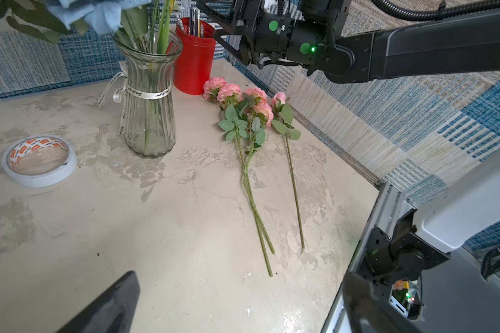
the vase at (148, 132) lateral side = Left
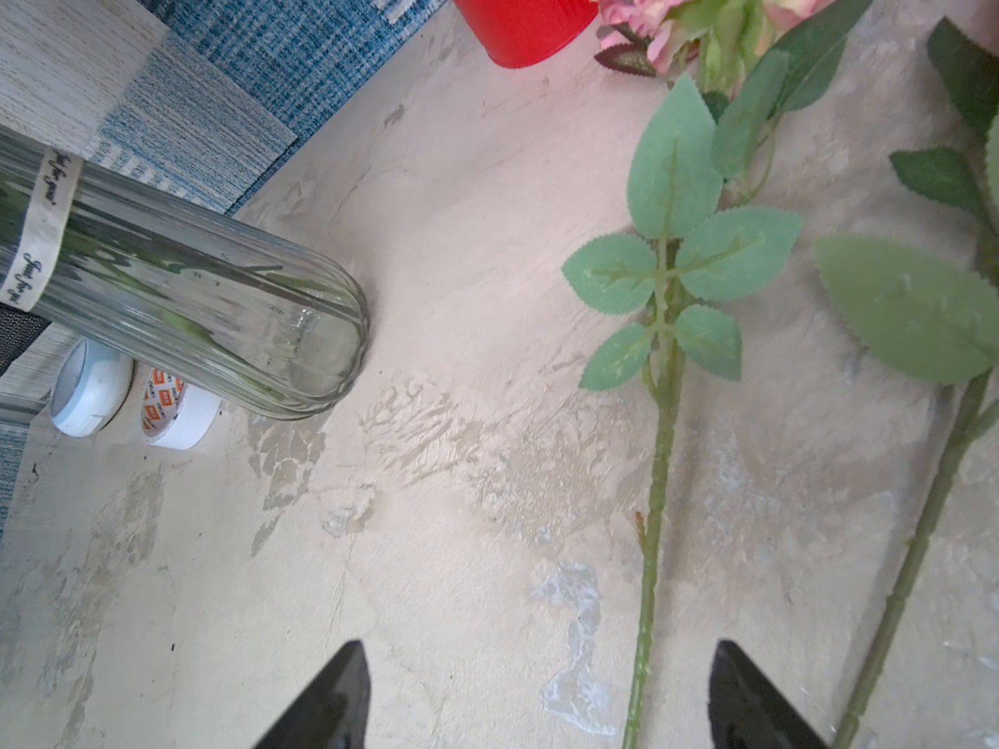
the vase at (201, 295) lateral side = Left
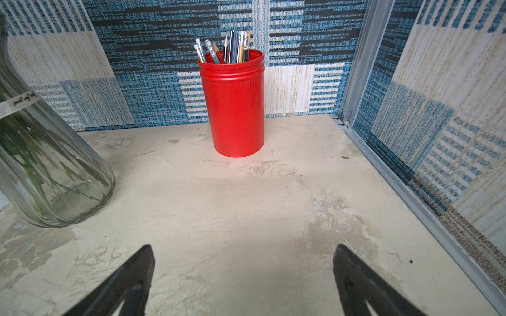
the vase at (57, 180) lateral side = Left
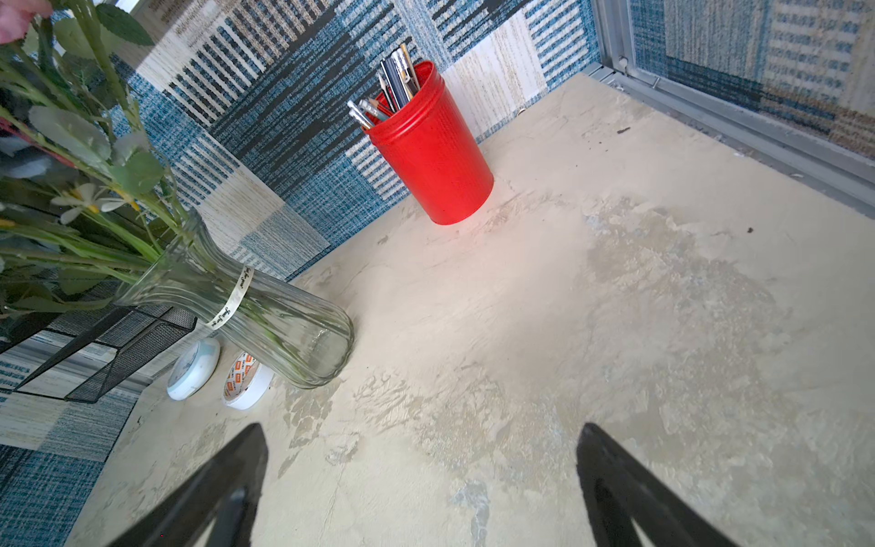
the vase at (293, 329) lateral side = Left
